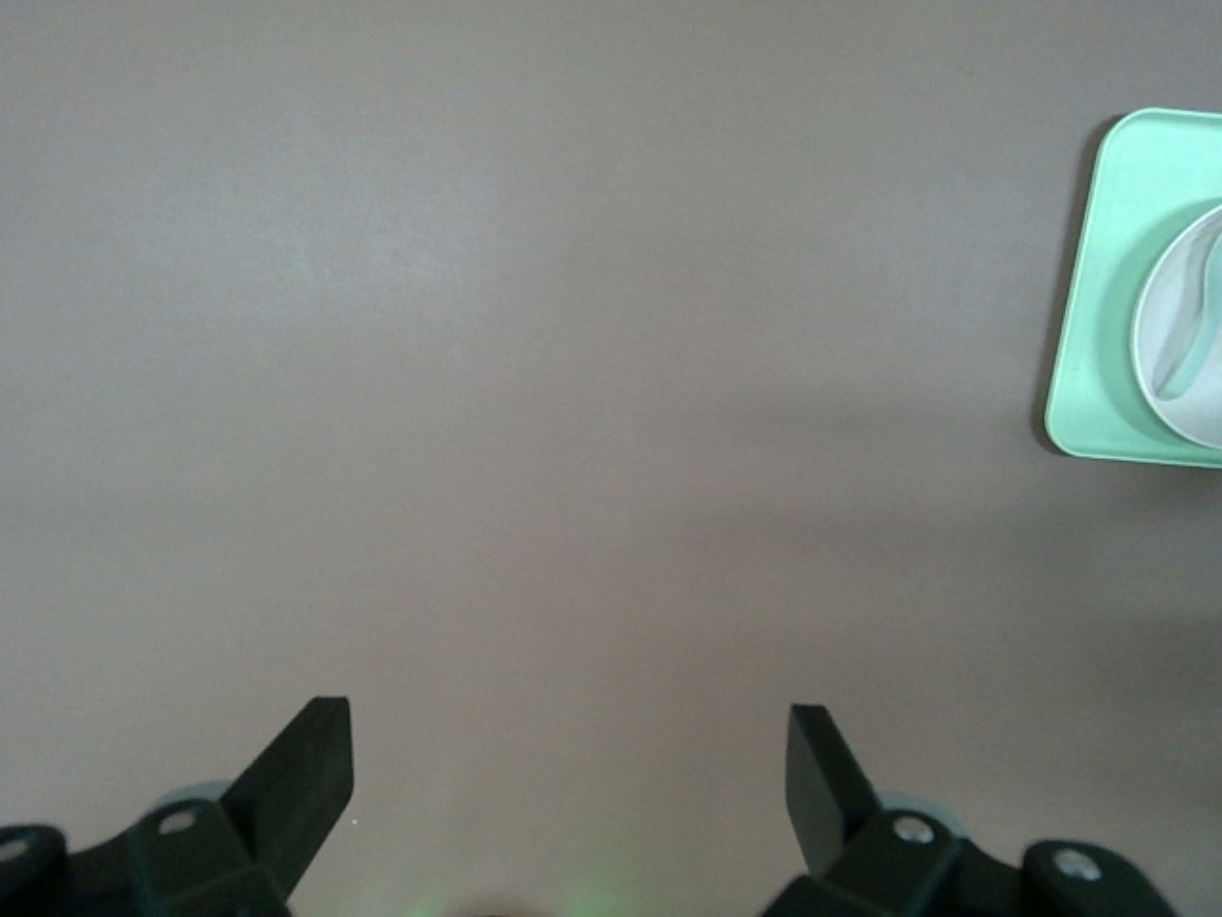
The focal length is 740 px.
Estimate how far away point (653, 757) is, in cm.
65.5
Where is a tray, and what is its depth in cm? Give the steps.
Position in the image: (1156, 180)
Endpoints: (1133, 113), (1133, 459)
Size in the image = 459 - 113 = 346 px
Physical size ~ 26.8 cm
Depth = focal length * physical size / size in the image = 740 * 26.8 / 346 = 57.3 cm
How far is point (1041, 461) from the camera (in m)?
0.611
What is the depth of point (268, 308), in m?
0.579
